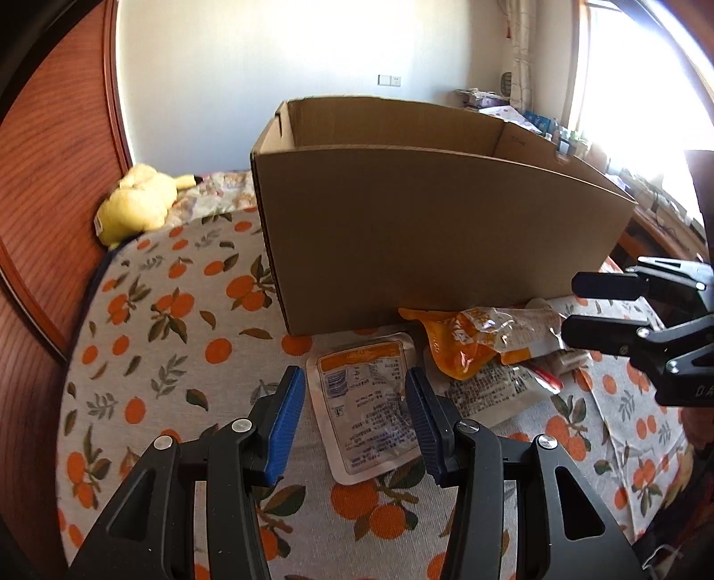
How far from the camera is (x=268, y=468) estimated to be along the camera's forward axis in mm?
66

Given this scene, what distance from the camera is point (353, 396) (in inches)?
5.71

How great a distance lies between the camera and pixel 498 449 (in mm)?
64

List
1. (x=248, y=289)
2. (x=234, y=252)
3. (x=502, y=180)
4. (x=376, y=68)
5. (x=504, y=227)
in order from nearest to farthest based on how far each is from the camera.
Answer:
(x=502, y=180), (x=504, y=227), (x=248, y=289), (x=234, y=252), (x=376, y=68)

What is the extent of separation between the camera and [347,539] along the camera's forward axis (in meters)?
0.098

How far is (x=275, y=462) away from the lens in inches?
2.76

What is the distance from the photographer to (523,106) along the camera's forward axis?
1256mm

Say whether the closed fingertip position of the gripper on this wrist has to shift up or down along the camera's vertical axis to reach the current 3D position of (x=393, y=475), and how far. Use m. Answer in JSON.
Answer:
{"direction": "down", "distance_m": 0.054}

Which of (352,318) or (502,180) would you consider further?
(352,318)

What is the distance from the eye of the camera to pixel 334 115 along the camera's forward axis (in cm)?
25.8

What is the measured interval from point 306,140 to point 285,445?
305 millimetres

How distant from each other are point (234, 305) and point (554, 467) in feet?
0.693

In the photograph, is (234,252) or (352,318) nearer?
(352,318)

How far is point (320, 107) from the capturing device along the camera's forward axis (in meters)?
0.249

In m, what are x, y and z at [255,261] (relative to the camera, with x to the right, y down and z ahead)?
(-0.089, -0.038, 0.229)

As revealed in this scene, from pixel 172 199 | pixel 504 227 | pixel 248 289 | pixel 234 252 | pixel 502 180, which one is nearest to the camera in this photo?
pixel 502 180

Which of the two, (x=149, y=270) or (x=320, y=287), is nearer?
(x=320, y=287)

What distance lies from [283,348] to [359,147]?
0.129 meters

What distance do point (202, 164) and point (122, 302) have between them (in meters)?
1.838

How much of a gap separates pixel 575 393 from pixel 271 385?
214mm

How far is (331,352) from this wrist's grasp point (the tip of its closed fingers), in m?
0.042

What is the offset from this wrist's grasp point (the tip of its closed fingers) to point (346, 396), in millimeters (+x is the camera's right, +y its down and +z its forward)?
(-5, 16, 16)

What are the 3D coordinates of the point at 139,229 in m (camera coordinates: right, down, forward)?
(-0.626, -0.216, 0.595)

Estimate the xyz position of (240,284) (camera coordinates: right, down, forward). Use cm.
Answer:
(-9.4, -1.6, 21.0)

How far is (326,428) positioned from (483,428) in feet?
0.298

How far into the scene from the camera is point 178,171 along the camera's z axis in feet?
4.842

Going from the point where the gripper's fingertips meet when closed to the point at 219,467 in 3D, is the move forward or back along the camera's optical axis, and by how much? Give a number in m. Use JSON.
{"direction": "back", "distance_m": 0.074}
